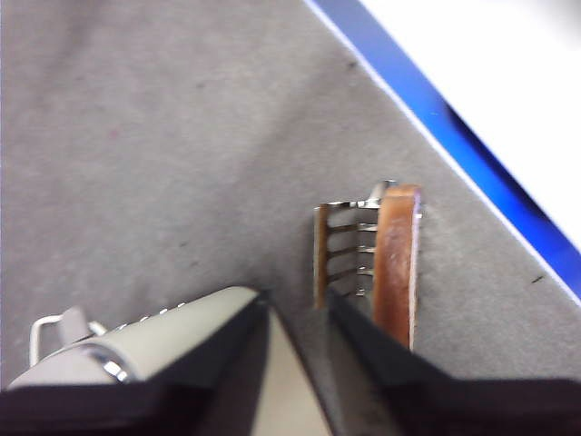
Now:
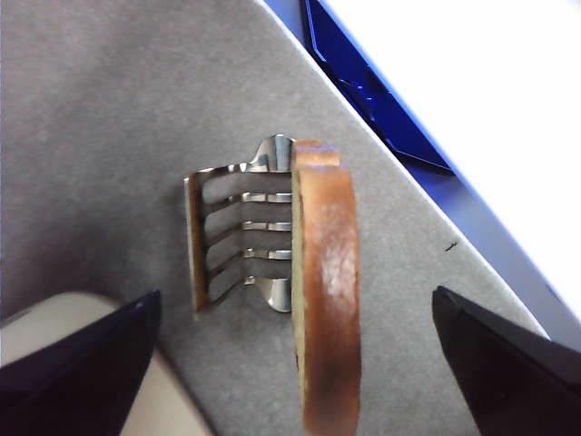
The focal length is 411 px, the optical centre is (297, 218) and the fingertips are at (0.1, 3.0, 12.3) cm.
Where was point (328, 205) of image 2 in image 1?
[394, 219]
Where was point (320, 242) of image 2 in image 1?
[386, 241]
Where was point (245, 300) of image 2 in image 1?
[356, 308]
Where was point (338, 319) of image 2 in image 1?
[393, 289]
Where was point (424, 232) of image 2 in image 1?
[512, 264]
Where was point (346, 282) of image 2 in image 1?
[401, 267]
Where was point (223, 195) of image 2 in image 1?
[344, 223]
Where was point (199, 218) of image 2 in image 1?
[324, 237]
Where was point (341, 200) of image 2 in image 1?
[403, 217]
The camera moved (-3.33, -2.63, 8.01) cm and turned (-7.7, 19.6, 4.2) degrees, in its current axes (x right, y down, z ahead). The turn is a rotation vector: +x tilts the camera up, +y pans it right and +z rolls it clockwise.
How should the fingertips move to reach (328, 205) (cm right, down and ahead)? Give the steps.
In image 1: (394, 219)
Lens distortion: small
Corrected for the turn = (394, 219) rotated by (7.7, -19.6, -4.2) degrees = (249, 162)
Disparity in x = 249 - 328 = -79 px
Pixels from centre = 249 - 297 = -48 px
Depth = (focal length * move right - pixels from centre * move ahead) / disparity = (411 * (-3.33) - (-48) * 8.01) / (-79) = (-1368.63 - (-384.48)) / (-79) = -984.15 / (-79) = 12.5 cm
Right of the camera = (x - centre x) * depth / focal length = (328 - 297) * 12.5 / 411 = 0.9 cm
Down from the camera = (y - centre y) * depth / focal length = (205 - 218) * 12.5 / 411 = -0.4 cm
Offset = (right, down, depth) - fingertips = (0.9, -0.4, 12.5) - (0.1, 3.0, 12.3) = (0.8, -3.4, 0.2) cm
Between the fingers? no
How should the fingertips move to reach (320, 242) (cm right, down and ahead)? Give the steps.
In image 1: (386, 241)
Lens distortion: small
Corrected for the turn = (386, 241) rotated by (7.7, -19.6, -4.2) degrees = (243, 184)
Disparity in x = 243 - 320 = -77 px
Pixels from centre = 243 - 297 = -54 px
Depth = (focal length * move right - pixels from centre * move ahead) / disparity = (411 * (-3.33) - (-54) * 8.01) / (-77) = (-1368.63 - (-432.54)) / (-77) = -936.09 / (-77) = 12.2 cm
Right of the camera = (x - centre x) * depth / focal length = (320 - 297) * 12.2 / 411 = 0.7 cm
Down from the camera = (y - centre y) * depth / focal length = (242 - 218) * 12.2 / 411 = 0.7 cm
Offset = (right, down, depth) - fingertips = (0.7, 0.7, 12.2) - (0.1, 3.0, 12.3) = (0.6, -2.3, -0.1) cm
Between the fingers? no
